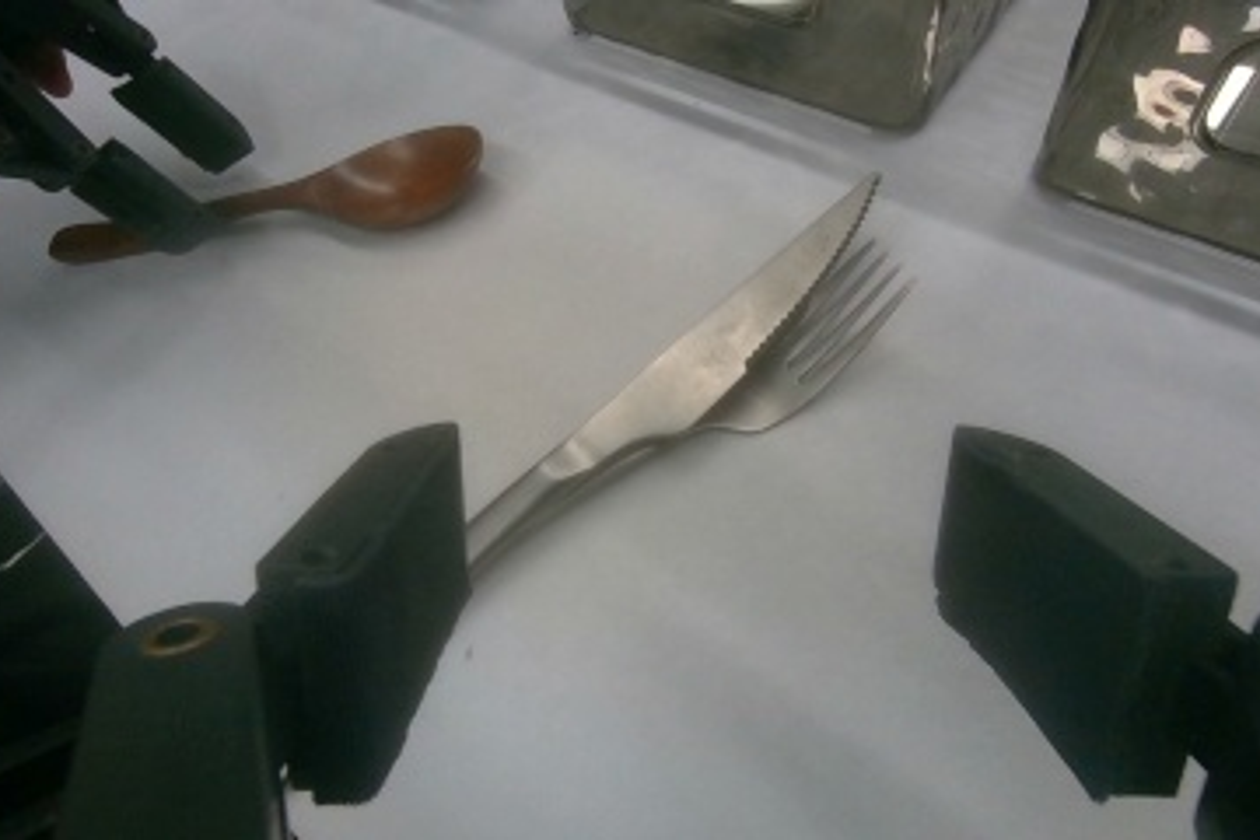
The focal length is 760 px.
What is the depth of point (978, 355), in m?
0.208
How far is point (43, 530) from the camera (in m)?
0.242
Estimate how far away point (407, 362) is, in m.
0.244
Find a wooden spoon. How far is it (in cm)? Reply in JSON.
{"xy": [400, 183], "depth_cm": 26.1}
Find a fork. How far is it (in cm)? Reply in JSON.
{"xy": [859, 295], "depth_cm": 22.4}
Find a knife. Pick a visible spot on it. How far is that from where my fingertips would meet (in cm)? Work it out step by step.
Where the fingertips would meet: at (691, 463), depth ≈ 11.2 cm
Knife: at (663, 404), depth ≈ 20.4 cm
Ahead = object depth - fingertip depth = 20.4 - 11.2 = 9.2 cm
Right of the fingertips ≈ 0.0 cm
Down from the fingertips ≈ -1.0 cm
Straight-line distance = √(ahead² + right² + down²) = √(9.2² + 0.0² + (-1.0)²) = 9.3 cm
